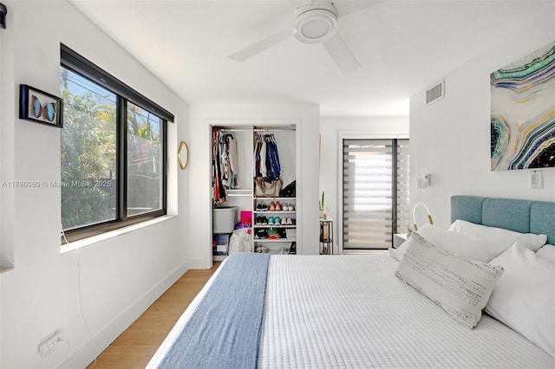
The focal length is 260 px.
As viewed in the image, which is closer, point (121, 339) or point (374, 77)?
point (121, 339)

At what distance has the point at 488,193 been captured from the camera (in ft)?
6.61

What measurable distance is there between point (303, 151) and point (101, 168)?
2.38 metres

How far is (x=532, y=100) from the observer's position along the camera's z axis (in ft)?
5.30

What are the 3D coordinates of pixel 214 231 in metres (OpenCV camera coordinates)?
(-0.94, 0.70, 3.81)

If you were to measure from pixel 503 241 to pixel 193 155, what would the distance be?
3367mm

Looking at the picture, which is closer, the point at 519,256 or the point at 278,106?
the point at 519,256

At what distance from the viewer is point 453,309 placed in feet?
3.86

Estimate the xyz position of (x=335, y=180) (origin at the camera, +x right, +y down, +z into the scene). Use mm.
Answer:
(987, -67, 4383)

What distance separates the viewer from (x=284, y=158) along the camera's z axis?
4.12 meters

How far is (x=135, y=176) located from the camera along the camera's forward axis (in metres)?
2.56

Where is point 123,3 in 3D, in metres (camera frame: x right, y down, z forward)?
(-0.94, -1.11, 1.57)

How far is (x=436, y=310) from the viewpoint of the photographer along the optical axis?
49.1 inches

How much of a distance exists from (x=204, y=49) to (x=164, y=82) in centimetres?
101

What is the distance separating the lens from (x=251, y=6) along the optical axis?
1566 millimetres

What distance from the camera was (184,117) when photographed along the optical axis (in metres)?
3.50

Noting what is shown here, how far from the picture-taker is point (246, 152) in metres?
4.11

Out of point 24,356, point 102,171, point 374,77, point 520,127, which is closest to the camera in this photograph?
point 24,356

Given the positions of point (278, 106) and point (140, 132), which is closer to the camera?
point (140, 132)

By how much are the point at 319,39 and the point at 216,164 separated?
103 inches

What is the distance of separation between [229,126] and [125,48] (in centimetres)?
193

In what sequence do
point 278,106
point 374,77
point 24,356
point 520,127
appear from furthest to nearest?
point 278,106 → point 374,77 → point 520,127 → point 24,356

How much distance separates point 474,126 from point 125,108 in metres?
3.06
